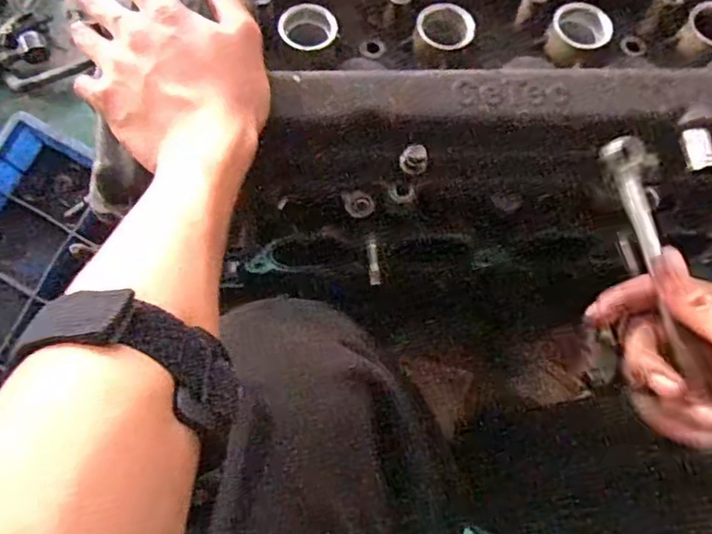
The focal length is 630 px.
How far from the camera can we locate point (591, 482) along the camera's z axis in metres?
0.515

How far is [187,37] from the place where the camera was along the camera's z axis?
0.323 m

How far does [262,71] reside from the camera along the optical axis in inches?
13.61

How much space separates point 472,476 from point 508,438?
4.3 cm

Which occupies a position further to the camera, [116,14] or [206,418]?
[116,14]

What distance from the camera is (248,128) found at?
12.80 inches

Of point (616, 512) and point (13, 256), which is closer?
point (616, 512)

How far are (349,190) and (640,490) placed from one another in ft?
1.051

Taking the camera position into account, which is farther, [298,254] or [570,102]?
[298,254]

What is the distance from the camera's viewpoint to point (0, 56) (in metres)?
0.934

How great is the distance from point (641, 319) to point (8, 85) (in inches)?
38.57

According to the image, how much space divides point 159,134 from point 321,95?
0.099 metres

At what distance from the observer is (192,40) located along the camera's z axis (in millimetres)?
324

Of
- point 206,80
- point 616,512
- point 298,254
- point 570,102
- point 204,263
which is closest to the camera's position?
point 204,263

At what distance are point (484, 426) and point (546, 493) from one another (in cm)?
6.6

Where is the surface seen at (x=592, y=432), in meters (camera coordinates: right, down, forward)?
(0.184, 0.129, 0.522)

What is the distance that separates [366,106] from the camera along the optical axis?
1.228 feet

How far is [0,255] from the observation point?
35.48 inches

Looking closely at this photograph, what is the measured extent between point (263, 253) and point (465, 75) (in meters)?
0.183

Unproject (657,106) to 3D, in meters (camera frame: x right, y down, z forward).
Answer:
(0.176, -0.097, 0.385)

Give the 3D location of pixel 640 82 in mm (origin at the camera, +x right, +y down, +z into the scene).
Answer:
(166, -110, 383)

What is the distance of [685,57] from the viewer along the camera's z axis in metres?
0.425

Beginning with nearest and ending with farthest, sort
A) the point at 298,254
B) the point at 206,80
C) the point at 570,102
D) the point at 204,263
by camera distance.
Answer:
the point at 204,263 < the point at 206,80 < the point at 570,102 < the point at 298,254
